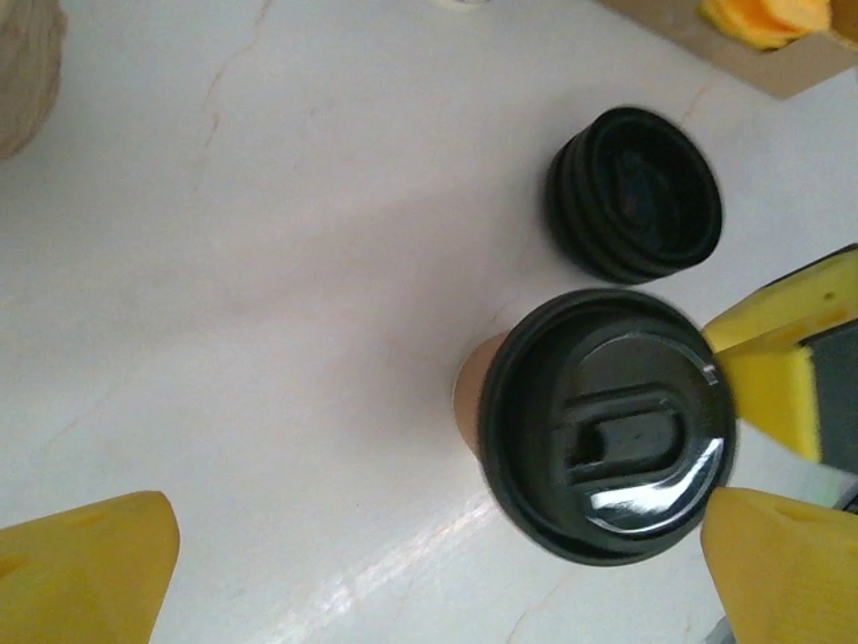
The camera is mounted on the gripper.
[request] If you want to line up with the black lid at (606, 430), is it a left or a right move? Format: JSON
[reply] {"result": "right"}
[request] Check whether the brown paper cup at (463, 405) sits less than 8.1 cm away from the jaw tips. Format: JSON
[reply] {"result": false}
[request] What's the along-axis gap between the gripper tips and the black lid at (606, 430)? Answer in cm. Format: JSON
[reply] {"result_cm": 5}
